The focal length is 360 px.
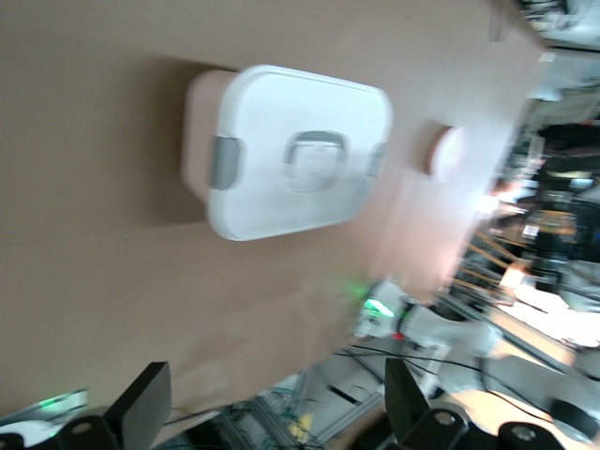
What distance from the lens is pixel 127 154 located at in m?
0.509

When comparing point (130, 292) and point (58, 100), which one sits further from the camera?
point (130, 292)

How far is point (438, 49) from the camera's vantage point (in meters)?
0.910

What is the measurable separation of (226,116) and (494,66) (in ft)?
3.585

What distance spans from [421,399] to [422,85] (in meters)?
0.956

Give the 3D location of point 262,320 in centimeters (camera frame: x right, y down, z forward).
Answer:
(-9.8, 22.4, 89.3)

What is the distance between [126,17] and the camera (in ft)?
1.446

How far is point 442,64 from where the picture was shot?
94.9 cm

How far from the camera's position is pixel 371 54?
75.8 cm

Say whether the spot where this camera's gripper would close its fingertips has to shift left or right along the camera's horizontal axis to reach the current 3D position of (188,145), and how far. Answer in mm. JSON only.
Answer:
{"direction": "left", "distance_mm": 157}

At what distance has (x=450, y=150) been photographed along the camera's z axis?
114.6 cm

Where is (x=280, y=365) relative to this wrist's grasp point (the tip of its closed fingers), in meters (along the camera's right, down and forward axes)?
(-0.054, 0.329, 0.879)

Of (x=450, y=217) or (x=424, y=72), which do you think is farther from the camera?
(x=450, y=217)

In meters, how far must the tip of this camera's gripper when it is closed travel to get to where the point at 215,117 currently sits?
0.344

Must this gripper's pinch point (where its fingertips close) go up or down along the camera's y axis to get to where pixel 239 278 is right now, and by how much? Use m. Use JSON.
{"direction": "down", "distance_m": 0.043}

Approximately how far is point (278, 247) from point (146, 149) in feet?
1.221

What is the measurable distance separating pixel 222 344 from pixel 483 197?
4.418 feet

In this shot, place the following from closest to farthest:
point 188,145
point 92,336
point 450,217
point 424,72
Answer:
point 188,145 → point 92,336 → point 424,72 → point 450,217

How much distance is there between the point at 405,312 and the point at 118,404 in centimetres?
119.6

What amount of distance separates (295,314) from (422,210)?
1.912ft

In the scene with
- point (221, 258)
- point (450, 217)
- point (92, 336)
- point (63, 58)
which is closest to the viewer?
point (63, 58)

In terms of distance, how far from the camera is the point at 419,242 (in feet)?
4.443

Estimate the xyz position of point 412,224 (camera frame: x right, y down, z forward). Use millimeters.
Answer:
(375, -16, 1240)

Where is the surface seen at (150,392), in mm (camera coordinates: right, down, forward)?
(-55, 59, 130)

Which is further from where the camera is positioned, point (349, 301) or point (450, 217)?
point (450, 217)

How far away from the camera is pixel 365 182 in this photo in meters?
0.666

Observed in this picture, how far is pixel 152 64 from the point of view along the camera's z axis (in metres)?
0.482
